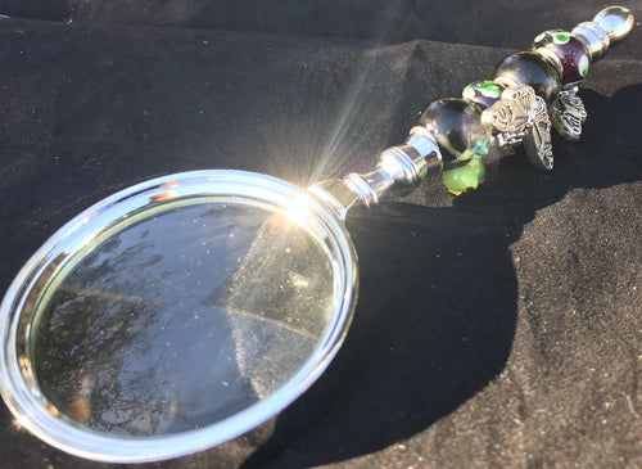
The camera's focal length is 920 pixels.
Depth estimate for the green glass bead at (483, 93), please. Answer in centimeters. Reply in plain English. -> The green glass bead at (483, 93) has a depth from the camera of 20.2 centimeters.
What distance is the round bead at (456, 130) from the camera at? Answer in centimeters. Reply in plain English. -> Looking through the camera, the round bead at (456, 130) is about 19.6 centimeters away.
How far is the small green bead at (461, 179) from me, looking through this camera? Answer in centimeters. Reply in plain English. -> Relative to the camera, the small green bead at (461, 179) sits at a depth of 20.1 centimeters.
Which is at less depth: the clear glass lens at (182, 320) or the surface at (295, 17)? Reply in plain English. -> Comparing how far the clear glass lens at (182, 320) and the surface at (295, 17) are from the camera, the nearer is the clear glass lens at (182, 320).
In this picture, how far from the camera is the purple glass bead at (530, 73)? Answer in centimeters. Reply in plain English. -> From the lens, the purple glass bead at (530, 73) is about 20.4 centimeters away.
